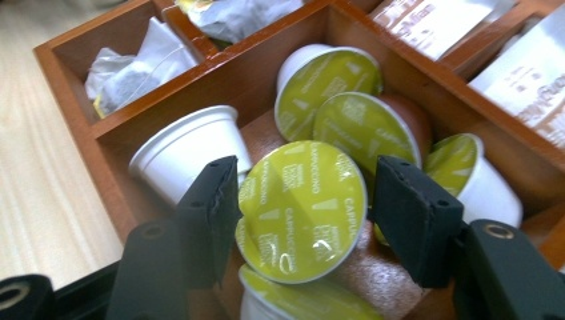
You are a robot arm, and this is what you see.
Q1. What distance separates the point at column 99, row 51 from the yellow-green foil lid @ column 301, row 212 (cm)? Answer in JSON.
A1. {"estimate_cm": 13.6}

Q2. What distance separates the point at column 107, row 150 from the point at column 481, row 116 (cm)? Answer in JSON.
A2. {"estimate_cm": 14.4}

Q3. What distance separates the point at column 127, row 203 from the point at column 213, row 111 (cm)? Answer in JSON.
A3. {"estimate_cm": 4.8}

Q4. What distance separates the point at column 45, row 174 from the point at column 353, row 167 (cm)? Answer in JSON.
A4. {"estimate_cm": 17.3}

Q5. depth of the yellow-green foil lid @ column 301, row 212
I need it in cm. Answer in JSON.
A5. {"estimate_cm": 10.4}

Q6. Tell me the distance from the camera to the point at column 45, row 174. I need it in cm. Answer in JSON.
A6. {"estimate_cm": 16.5}

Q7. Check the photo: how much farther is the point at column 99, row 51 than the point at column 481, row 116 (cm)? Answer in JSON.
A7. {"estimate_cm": 4.4}

